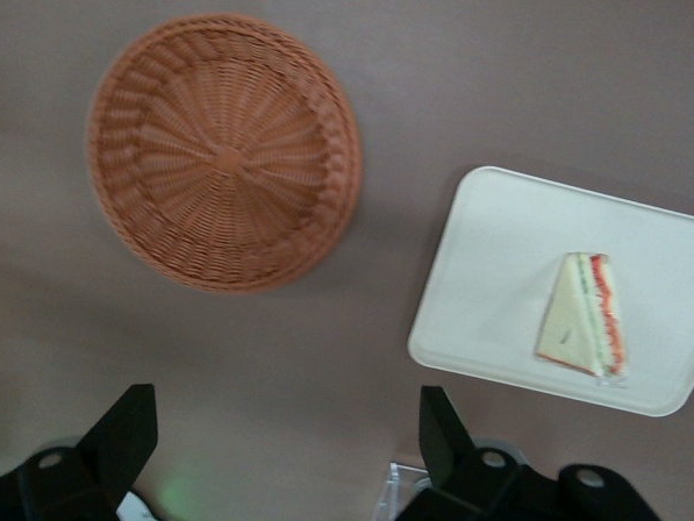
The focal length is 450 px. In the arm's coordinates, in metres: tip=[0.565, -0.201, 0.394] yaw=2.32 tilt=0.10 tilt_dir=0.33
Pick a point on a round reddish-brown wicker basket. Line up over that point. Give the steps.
Round reddish-brown wicker basket: pixel (224, 151)
Spot straight below the gripper: (325, 213)
Error right in the picture ≈ -0.114 m
Error up in the picture ≈ 0.067 m
Picture right, in the arm's axes = (cos(yaw), sin(yaw)) = (cos(2.32), sin(2.32)) = (-0.681, 0.732)
Picture up, in the arm's axes = (-sin(yaw), cos(yaw)) = (-0.732, -0.681)
Move = error right × picture right + error up × picture up = -0.114 × (-0.681, 0.732) + 0.067 × (-0.732, -0.681) = (0.029, -0.129) m
Goal = tip + move = (0.565, -0.201) + (0.029, -0.129) = (0.594, -0.330) m
Length of the move = √(0.029² + (-0.129)²) = 0.132 m
Lined up to begin with (within 0.02 m)? 0.132 ≥ 0.02, so no
